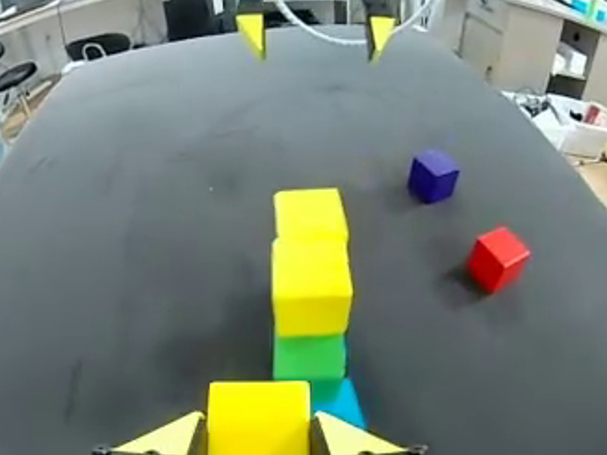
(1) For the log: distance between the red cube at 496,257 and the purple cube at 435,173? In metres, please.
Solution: 0.090
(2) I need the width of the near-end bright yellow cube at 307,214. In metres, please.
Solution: 0.031
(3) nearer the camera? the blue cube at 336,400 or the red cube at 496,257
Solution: blue cube
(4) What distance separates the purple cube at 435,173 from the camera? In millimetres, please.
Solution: 279
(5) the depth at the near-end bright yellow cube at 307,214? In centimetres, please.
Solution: 17.3
